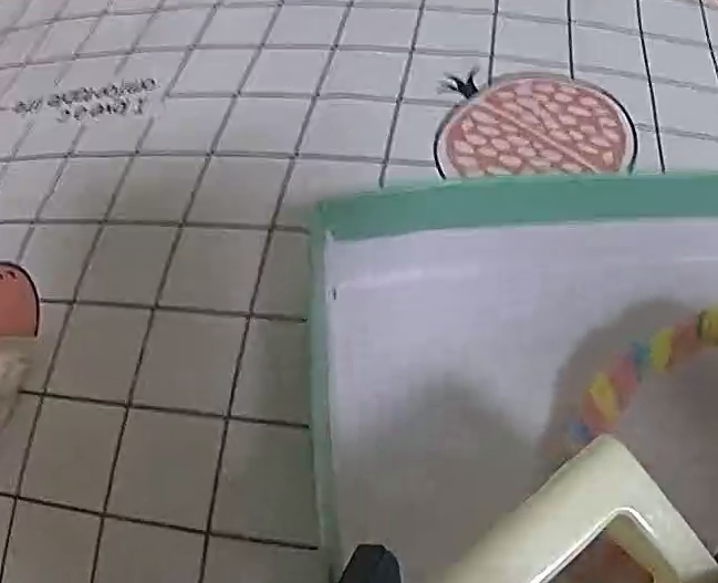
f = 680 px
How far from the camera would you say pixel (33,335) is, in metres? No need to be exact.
0.19 metres
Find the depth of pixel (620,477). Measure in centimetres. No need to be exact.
9 centimetres
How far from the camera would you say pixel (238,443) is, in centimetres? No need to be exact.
16 centimetres
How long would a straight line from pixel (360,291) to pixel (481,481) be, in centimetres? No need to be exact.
6 centimetres
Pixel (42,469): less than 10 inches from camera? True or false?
True
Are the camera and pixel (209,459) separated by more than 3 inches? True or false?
True
